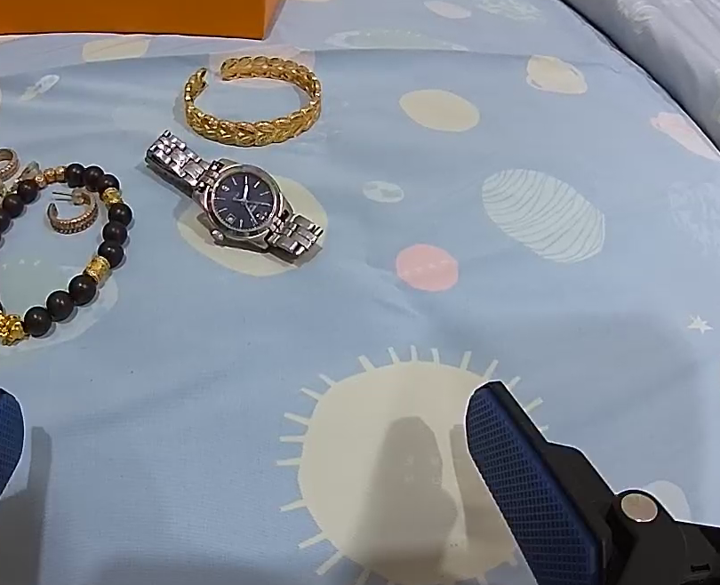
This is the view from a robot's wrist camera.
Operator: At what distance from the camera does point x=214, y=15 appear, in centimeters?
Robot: Maybe 24.7 centimeters.
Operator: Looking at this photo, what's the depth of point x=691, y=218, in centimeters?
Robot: Roughly 20.8 centimeters.
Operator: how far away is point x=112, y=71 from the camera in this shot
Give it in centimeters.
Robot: Approximately 21.4 centimeters.
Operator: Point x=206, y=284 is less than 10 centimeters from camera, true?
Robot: no
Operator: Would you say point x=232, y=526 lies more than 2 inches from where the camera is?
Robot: yes
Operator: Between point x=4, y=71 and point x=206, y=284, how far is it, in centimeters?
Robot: Approximately 18.5 centimeters.
